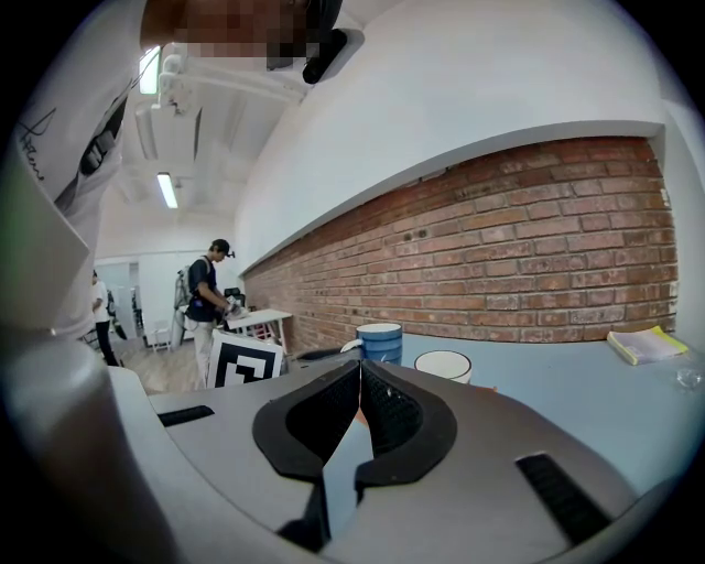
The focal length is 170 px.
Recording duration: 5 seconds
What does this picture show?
A gripper with black fingers is in front of a light blue table with cups on it, beside a brick wall, with people in the room behind.
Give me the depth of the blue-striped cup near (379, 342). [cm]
24.8
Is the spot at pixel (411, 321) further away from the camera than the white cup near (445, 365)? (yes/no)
yes
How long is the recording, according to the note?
5 seconds
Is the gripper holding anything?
Nothing that can be clearly seen
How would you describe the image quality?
The room is brightly lit, but the wide-angle view is distorted with dark corners.
